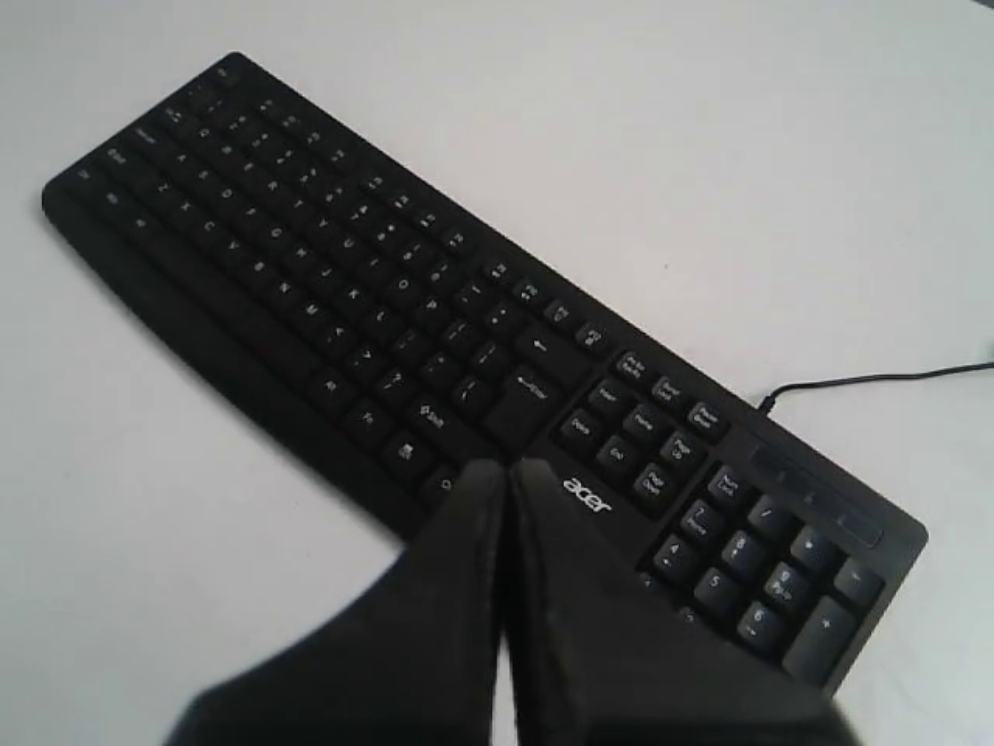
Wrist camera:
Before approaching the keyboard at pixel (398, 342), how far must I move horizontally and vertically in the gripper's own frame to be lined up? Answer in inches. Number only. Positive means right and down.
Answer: (-1.7, 2.0)
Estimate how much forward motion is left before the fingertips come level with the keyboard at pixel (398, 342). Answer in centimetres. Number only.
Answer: 23.1
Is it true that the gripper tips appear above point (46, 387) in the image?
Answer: no
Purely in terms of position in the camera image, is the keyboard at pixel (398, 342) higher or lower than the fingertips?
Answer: higher
